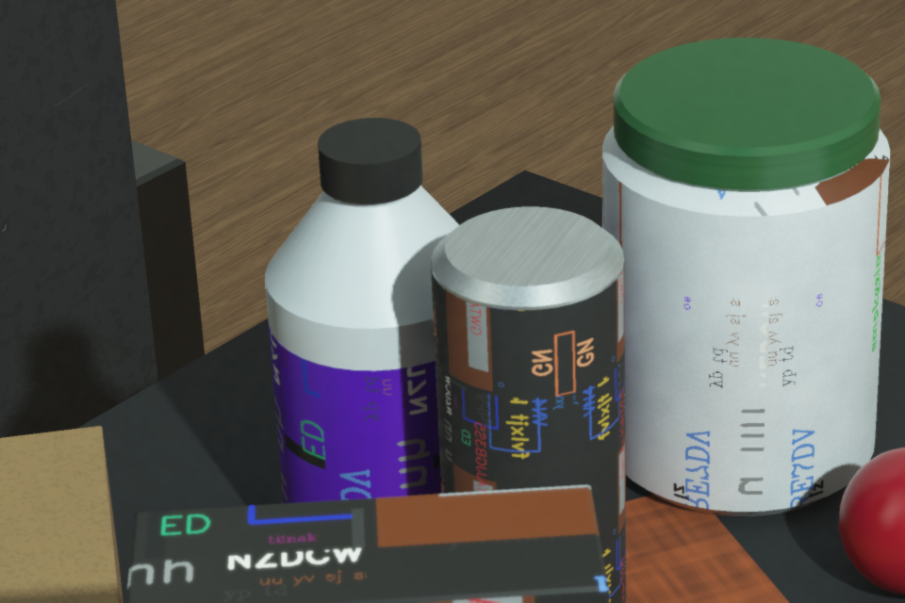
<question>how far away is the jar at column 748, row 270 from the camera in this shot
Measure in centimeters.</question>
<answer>77.6cm</answer>
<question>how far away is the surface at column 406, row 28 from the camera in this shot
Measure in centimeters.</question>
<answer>339.6cm</answer>
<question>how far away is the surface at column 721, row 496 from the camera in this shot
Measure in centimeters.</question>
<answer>81.8cm</answer>
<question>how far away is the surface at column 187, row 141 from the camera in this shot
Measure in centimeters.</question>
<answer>313.4cm</answer>
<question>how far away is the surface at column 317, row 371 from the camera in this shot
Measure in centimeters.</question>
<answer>75.7cm</answer>
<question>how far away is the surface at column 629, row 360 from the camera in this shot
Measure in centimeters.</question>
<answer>81.6cm</answer>
